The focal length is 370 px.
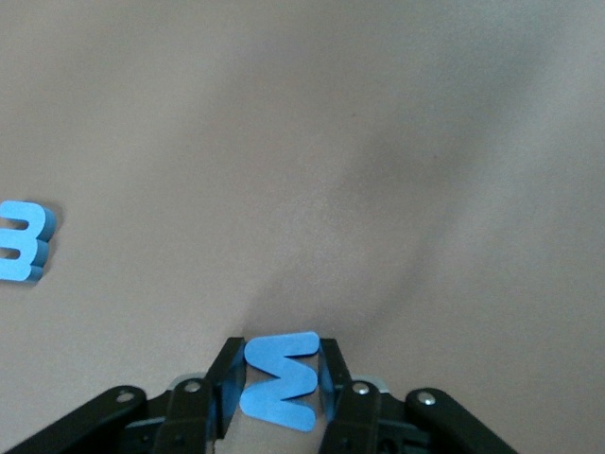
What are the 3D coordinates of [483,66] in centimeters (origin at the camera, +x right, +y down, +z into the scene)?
(9.3, -8.6, 18.9)

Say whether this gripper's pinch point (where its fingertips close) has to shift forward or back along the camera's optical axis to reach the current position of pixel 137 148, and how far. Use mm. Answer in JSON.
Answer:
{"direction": "forward", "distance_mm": 20}

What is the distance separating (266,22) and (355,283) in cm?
14.9

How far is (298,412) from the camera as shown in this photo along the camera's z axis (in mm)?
148

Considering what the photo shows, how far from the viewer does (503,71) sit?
188mm

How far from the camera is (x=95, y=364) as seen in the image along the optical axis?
6.32 inches

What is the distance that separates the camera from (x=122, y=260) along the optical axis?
0.562 feet

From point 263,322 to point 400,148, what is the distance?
10.6 cm

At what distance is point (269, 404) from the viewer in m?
0.148

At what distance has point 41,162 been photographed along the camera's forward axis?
185 mm

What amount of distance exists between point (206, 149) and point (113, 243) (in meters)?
0.063

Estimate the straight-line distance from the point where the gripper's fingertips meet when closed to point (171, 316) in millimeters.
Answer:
55

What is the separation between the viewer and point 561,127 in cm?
18.0

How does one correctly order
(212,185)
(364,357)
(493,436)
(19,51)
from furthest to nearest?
(19,51)
(212,185)
(364,357)
(493,436)

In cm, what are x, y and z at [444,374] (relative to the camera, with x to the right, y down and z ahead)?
(5.9, 6.1, 15.5)

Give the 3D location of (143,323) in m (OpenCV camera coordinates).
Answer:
(-0.073, 0.042, 0.164)

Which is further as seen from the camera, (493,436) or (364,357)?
(364,357)

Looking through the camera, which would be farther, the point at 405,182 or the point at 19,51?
the point at 19,51

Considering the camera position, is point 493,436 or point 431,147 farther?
point 431,147

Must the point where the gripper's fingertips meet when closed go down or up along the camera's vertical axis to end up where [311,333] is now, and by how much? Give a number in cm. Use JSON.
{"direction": "up", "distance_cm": 1.8}

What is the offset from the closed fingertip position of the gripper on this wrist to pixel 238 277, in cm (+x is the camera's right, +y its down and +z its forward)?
(-2.0, -4.1, 0.3)

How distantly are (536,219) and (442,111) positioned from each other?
0.069 meters

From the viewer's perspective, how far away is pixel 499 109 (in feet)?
0.601

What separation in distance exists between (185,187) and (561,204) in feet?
0.588

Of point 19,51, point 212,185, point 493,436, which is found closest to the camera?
point 493,436

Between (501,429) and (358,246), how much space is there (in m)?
0.095

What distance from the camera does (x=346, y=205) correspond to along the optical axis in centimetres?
17.4
